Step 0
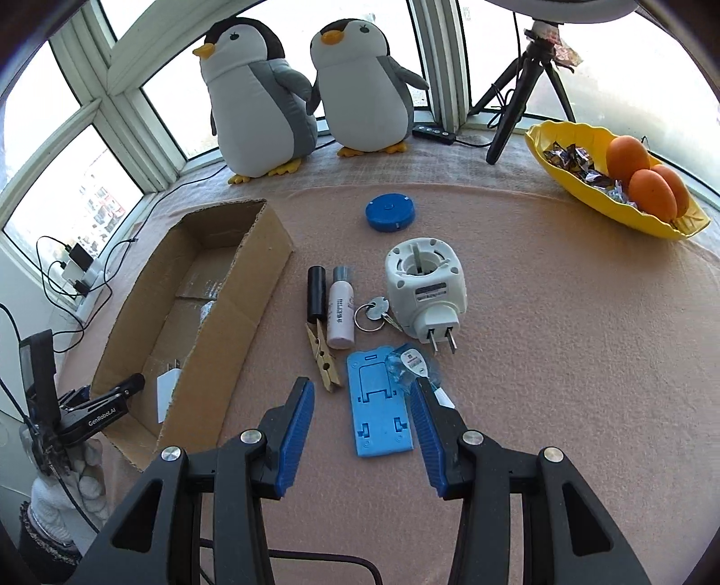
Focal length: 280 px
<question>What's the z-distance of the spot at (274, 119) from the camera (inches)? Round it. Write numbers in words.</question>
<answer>thirteen inches</answer>
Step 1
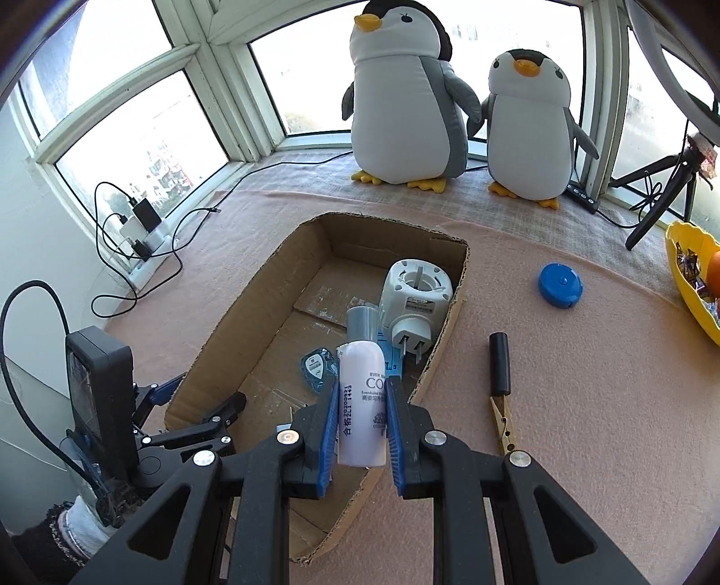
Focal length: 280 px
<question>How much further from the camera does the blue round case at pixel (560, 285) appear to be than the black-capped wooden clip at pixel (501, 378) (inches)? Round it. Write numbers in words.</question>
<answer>one inch</answer>
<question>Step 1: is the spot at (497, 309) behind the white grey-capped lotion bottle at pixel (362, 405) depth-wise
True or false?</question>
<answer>true</answer>
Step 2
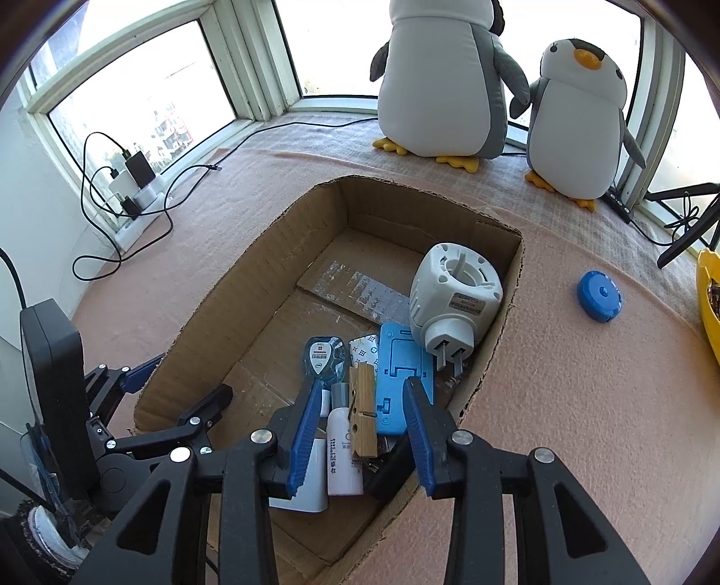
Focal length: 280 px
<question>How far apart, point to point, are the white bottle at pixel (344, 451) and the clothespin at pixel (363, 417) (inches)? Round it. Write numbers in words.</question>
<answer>one inch</answer>
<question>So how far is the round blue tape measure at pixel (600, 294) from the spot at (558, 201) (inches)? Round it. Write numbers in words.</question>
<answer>six inches</answer>
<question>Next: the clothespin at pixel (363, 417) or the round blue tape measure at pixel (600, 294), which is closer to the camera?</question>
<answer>the clothespin</answer>
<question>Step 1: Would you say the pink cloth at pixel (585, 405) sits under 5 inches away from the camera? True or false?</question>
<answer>false</answer>
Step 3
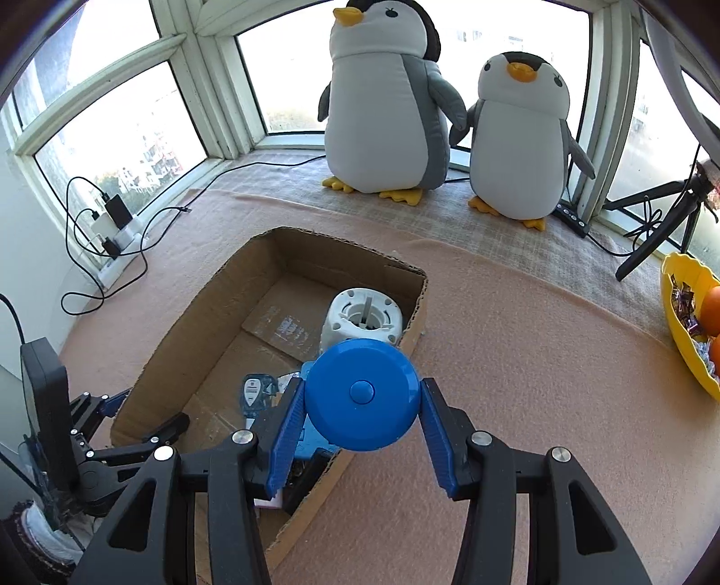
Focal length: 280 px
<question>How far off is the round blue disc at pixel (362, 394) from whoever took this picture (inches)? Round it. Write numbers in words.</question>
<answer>four inches</answer>
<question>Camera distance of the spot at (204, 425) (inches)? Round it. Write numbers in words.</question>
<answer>eight inches</answer>
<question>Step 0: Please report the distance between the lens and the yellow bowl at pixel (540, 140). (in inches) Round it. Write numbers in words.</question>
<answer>ten inches</answer>
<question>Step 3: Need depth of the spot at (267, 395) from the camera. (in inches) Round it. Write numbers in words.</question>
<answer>eight inches</answer>
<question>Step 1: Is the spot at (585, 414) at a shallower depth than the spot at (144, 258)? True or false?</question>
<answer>true</answer>
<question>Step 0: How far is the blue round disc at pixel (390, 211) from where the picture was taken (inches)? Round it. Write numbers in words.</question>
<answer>ten inches</answer>
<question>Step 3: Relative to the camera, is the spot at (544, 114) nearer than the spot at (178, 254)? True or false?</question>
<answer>true</answer>
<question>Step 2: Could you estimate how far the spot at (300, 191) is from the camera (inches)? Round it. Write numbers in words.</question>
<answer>twelve inches</answer>
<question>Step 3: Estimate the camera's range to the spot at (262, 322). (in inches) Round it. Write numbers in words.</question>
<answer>ten inches</answer>
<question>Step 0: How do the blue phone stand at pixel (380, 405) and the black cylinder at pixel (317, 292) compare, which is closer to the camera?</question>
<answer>the blue phone stand</answer>
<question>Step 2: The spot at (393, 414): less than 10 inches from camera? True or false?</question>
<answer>true</answer>
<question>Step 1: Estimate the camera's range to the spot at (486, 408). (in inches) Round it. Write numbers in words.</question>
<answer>eight inches</answer>
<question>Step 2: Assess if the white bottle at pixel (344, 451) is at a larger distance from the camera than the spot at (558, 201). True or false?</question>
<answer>false</answer>
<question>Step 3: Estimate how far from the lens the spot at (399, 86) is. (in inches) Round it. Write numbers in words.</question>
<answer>nine inches</answer>
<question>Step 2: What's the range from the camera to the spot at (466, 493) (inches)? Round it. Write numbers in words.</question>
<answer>two inches</answer>
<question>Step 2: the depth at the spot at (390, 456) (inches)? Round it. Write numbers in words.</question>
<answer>five inches</answer>
